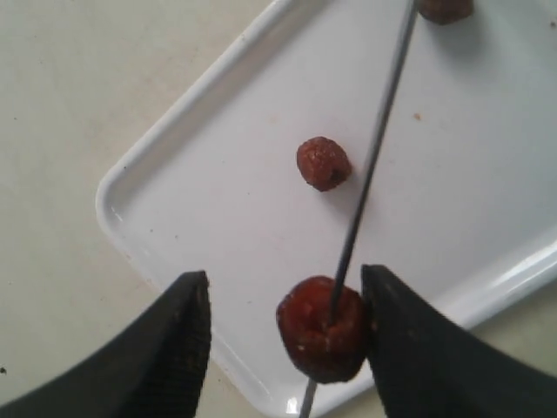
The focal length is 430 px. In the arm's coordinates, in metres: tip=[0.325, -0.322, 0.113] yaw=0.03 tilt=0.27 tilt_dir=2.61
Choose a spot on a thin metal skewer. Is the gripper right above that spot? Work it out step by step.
Thin metal skewer: pixel (370, 166)
Spot straight below the gripper: (283, 303)
Gap right in the image ≈ 0.020 m
Gap up in the image ≈ 0.020 m
Image right, in the arm's axes = (cos(yaw), sin(yaw)) = (cos(0.03), sin(0.03)) = (1.000, 0.030)
Image up, in the arm's axes = (-sin(yaw), cos(yaw)) = (-0.030, 1.000)
Move = gap right × image right + gap up × image up = 0.020 × (1.000, 0.030) + 0.020 × (-0.030, 1.000) = (0.019, 0.021) m
Target = tip + move = (0.325, -0.322) + (0.019, 0.021) = (0.344, -0.301) m
Length of the move = √(0.019² + 0.021²) = 0.028 m
Lined up (within 0.02 m)? 0.028 ≥ 0.02, so no
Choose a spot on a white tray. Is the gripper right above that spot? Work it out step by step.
White tray: pixel (218, 200)
Spot straight below the gripper: (283, 303)
Gap right in the image ≈ -0.066 m
Gap up in the image ≈ -0.003 m
Image right, in the arm's axes = (cos(yaw), sin(yaw)) = (cos(0.03), sin(0.03)) = (1.000, 0.030)
Image up, in the arm's axes = (-sin(yaw), cos(yaw)) = (-0.030, 1.000)
Move = gap right × image right + gap up × image up = -0.066 × (1.000, 0.030) + (-0.003) × (-0.030, 1.000) = (-0.066, -0.005) m
Target = tip + move = (0.325, -0.322) + (-0.066, -0.005) = (0.259, -0.327) m
Length of the move = √((-0.066)² + (-0.005)²) = 0.066 m
Lined up (within 0.02 m)? 0.066 ≥ 0.02, so no
